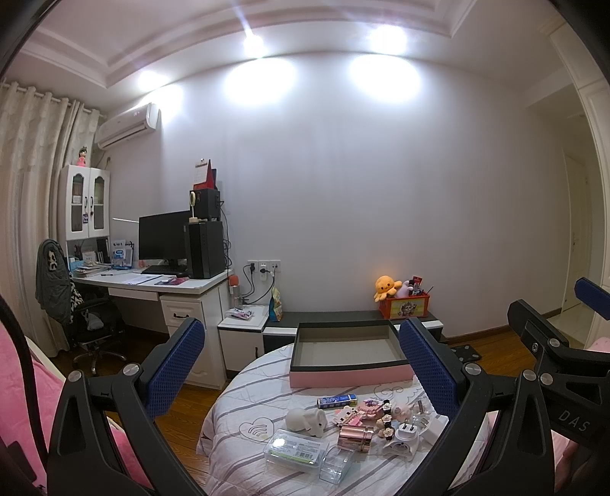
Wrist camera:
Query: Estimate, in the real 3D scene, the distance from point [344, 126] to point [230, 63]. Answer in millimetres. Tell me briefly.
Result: The distance from point [344, 126] to point [230, 63] is 1189 millimetres.
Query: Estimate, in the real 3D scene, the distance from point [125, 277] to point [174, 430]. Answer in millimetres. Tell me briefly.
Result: The distance from point [125, 277] to point [174, 430] is 1108 millimetres.
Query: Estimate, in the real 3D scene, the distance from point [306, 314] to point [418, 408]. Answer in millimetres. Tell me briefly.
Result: The distance from point [306, 314] to point [418, 408] is 1309 millimetres.
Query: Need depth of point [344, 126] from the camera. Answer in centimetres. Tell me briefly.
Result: In this image, the depth of point [344, 126] is roughly 150.6 centimetres.
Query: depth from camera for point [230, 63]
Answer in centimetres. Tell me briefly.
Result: The camera sees point [230, 63] at a depth of 150.5 centimetres.
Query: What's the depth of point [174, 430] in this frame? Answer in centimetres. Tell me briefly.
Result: Measured from the camera, point [174, 430] is 84.7 centimetres away.
